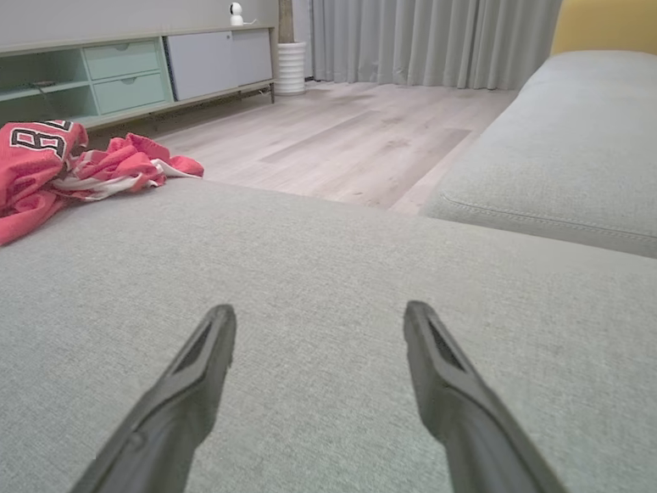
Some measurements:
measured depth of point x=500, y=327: 10 inches
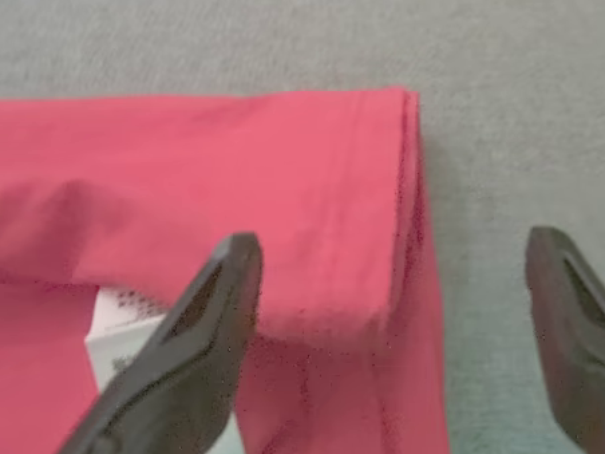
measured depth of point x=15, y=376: 7 inches
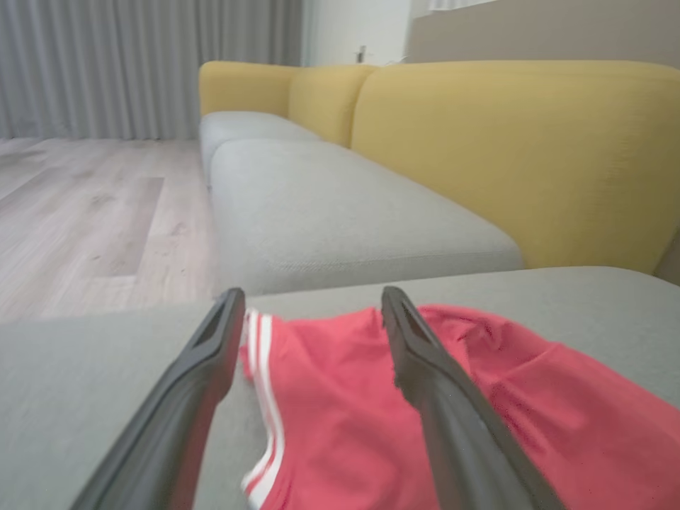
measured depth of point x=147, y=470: 2 inches
